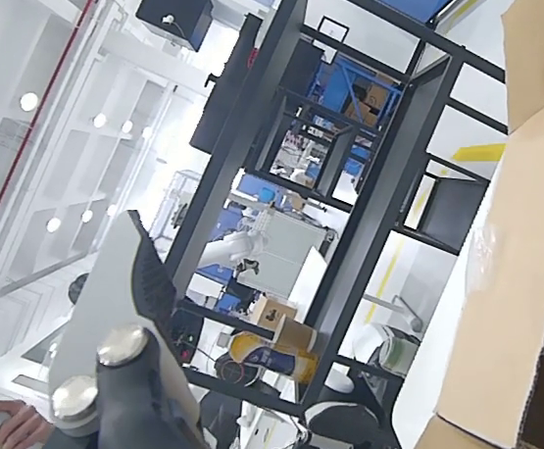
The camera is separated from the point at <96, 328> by 4 in.
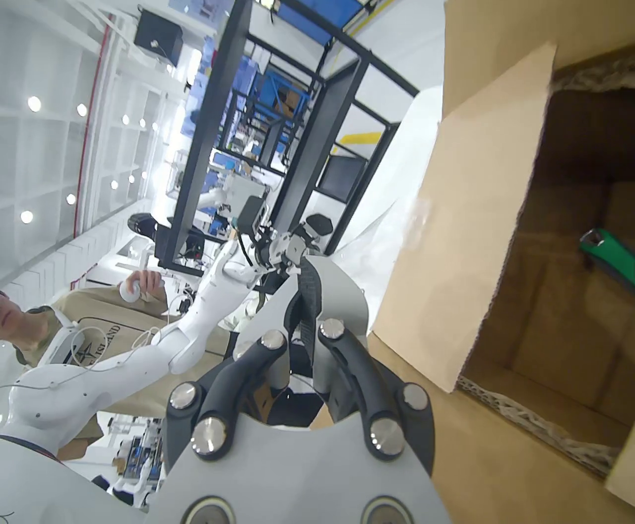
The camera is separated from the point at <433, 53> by 58 in.
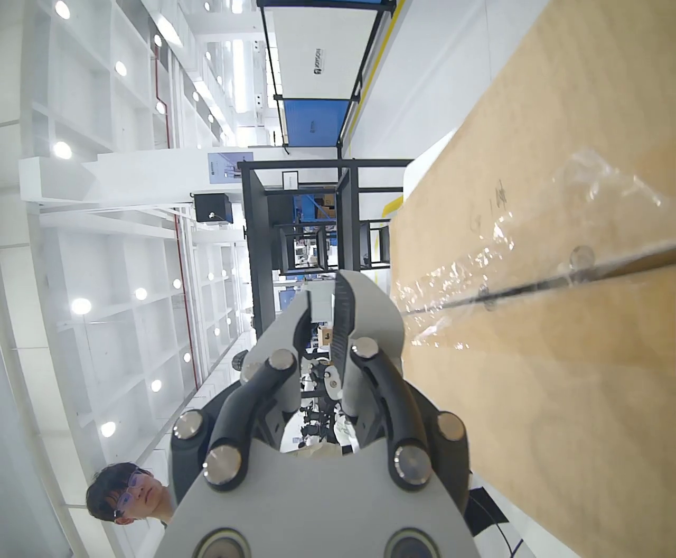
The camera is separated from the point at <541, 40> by 4 in.
